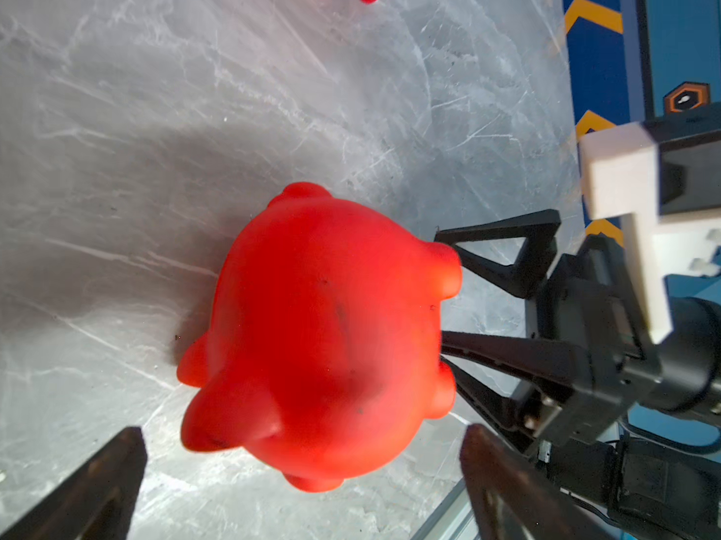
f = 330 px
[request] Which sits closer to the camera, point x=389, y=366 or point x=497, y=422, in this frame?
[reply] point x=389, y=366
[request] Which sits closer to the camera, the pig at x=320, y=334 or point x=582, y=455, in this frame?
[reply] the pig at x=320, y=334
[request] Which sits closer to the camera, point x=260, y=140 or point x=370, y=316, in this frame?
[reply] point x=370, y=316
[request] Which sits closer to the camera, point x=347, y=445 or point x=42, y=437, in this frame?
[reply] point x=347, y=445
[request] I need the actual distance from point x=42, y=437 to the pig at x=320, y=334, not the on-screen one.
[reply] 13.3 centimetres
